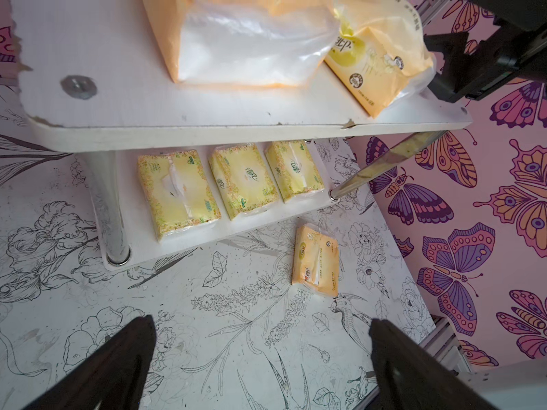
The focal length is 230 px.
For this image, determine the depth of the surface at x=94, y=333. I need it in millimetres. 315 mm
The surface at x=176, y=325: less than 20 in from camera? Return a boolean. true
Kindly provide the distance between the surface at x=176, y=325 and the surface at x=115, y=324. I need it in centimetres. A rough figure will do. 9 cm
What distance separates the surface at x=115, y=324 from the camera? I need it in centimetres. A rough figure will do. 33 cm
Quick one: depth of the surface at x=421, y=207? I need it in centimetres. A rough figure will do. 70 cm
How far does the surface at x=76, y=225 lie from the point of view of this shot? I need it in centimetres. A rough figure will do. 35 cm
